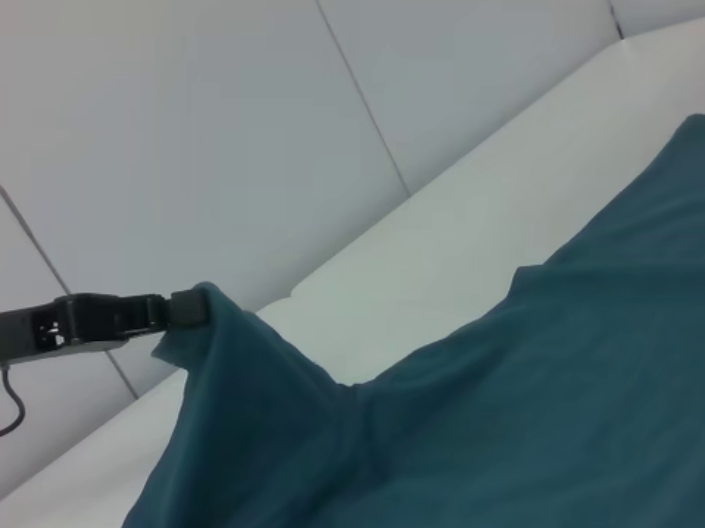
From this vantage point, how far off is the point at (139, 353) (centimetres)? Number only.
87.3

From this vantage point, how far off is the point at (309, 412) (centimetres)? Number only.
53.3

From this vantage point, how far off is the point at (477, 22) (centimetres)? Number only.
107.1

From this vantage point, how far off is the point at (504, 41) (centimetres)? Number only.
109.6

